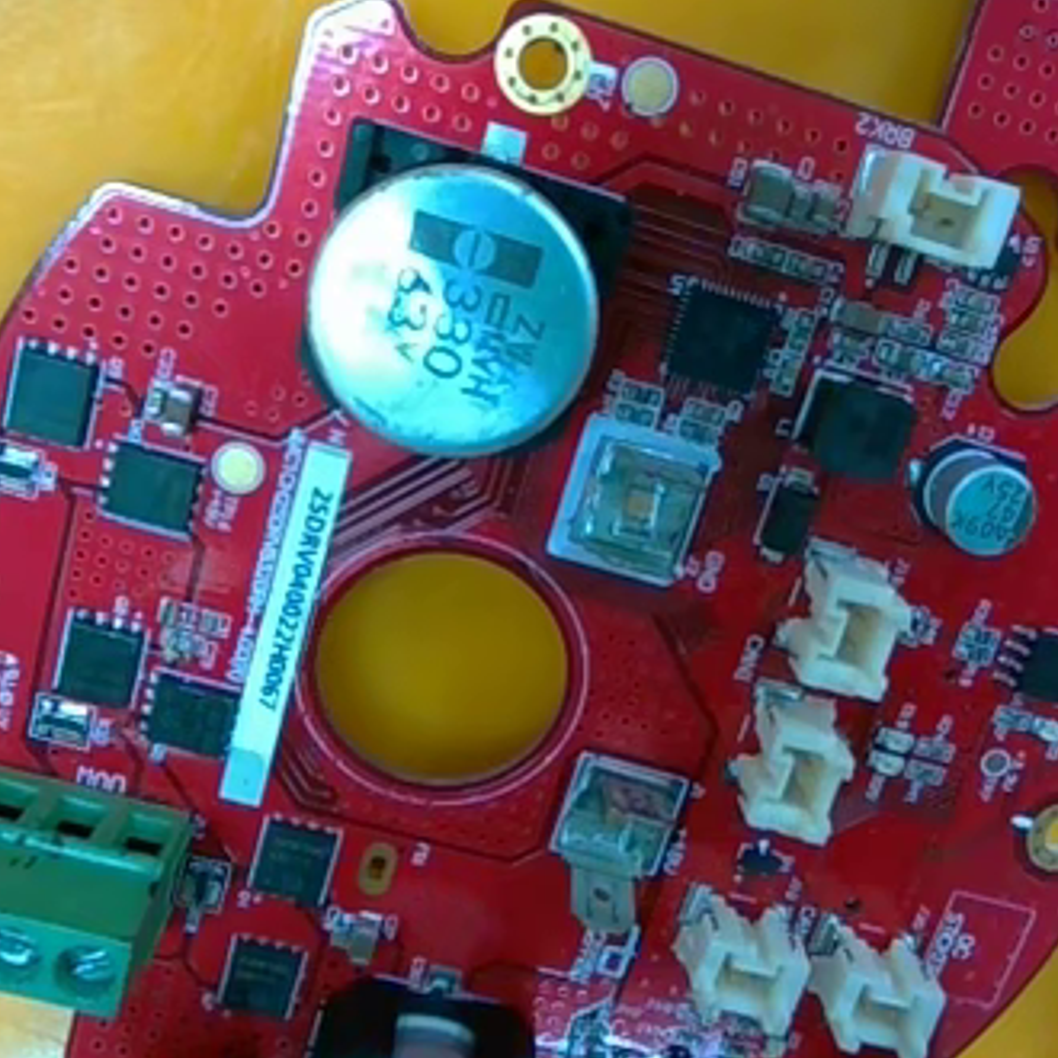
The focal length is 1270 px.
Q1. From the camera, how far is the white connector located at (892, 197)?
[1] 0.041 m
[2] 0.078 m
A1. [2]

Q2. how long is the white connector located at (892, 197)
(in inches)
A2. 0.4 in.

